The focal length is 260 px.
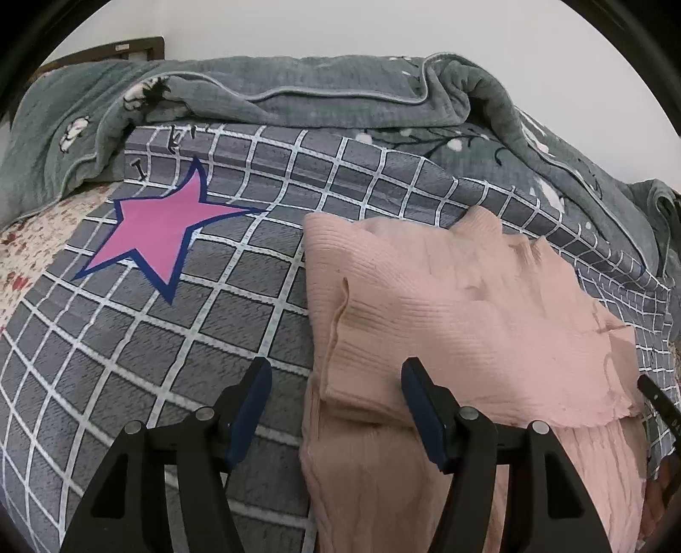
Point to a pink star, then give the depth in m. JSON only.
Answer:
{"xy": [157, 229], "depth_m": 0.181}

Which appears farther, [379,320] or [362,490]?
[379,320]

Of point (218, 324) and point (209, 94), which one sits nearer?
point (218, 324)

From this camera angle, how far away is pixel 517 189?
0.797ft

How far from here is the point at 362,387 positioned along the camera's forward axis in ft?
0.349

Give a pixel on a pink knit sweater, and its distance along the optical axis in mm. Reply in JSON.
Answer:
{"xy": [447, 315], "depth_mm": 134}

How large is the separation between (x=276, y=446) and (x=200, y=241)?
0.154m

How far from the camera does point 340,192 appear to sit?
25.5 centimetres

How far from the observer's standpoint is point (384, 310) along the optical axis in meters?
0.130

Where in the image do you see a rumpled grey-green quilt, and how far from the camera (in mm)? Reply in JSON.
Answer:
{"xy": [324, 97], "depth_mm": 237}

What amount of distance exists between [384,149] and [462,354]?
0.723 feet

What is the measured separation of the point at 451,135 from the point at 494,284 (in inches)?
7.64

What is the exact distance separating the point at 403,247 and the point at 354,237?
0.060 metres

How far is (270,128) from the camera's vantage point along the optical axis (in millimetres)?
222

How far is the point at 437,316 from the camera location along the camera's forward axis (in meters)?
0.131

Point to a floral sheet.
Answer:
(30, 238)

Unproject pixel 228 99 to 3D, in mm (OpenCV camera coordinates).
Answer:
(-123, -223, 216)

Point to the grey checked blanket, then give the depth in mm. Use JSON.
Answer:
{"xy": [179, 340], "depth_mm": 126}

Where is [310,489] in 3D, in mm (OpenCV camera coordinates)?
(-10, 77, 82)

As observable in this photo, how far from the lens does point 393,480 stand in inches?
3.32

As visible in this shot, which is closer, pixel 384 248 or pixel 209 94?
pixel 384 248

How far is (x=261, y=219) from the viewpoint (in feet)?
0.674
